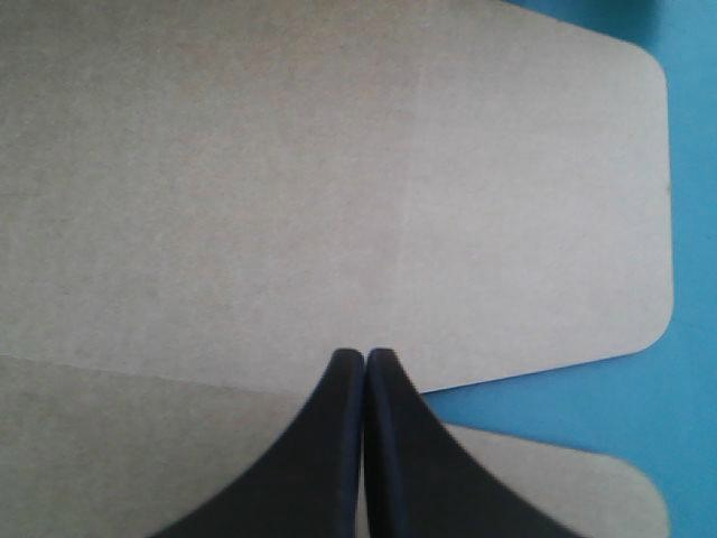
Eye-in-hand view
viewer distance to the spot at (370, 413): 96 mm.
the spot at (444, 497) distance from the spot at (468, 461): 11 mm.
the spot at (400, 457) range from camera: 78 mm.
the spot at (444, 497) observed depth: 68 mm.
